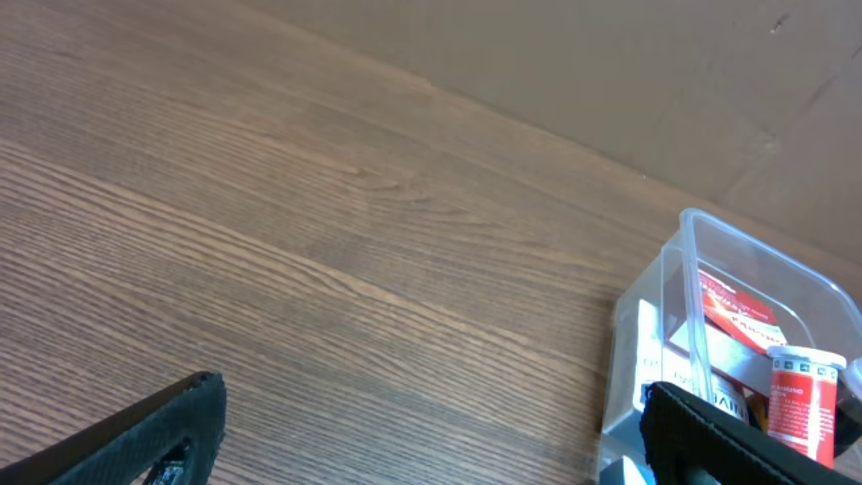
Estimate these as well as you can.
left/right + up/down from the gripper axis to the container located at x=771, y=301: right by 25.2 centimeters, then down by 10.8 centimeters
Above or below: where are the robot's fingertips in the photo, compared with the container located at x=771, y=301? below
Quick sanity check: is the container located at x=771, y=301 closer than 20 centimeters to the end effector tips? nope
